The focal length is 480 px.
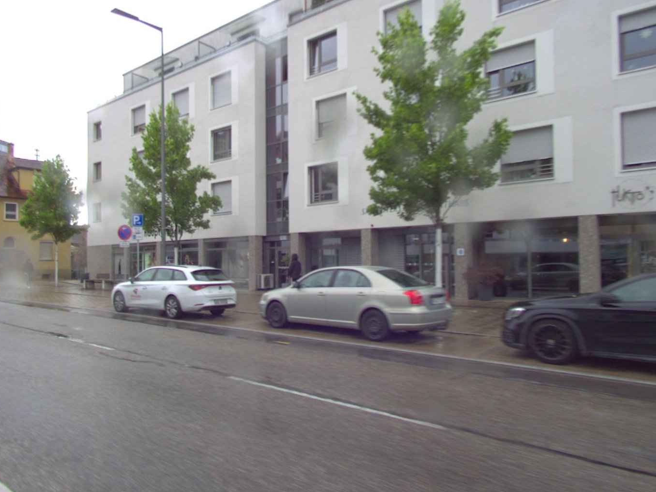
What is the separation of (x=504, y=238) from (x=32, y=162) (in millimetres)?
43617

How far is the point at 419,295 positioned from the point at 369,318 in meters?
1.07

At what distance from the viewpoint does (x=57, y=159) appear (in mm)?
30444

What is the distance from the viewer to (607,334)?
282 inches

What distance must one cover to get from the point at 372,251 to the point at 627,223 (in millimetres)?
9058

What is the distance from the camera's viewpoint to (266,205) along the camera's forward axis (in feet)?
84.7

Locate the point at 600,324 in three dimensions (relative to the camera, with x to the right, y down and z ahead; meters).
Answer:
(3.88, 1.10, 7.25)

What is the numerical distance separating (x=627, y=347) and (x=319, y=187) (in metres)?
17.0

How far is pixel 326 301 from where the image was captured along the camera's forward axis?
402 inches

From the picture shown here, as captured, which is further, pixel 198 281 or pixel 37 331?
pixel 198 281

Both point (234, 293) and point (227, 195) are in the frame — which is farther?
point (227, 195)

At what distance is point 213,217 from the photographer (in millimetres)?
27001

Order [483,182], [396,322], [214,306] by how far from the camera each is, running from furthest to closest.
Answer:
1. [483,182]
2. [214,306]
3. [396,322]

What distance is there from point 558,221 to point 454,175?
478cm

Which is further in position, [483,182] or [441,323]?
[483,182]

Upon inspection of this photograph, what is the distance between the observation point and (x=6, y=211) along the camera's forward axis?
38.2m

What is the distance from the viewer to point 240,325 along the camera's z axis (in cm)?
1162

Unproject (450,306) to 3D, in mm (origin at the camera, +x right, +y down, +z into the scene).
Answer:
(2460, 1184, 9959)

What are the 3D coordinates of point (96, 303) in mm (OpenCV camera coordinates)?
(-8891, 2162, 17754)

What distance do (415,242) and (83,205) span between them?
21657mm

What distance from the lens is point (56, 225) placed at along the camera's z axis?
28700 millimetres

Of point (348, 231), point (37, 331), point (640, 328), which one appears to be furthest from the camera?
point (348, 231)

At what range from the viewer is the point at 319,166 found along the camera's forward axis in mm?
22862
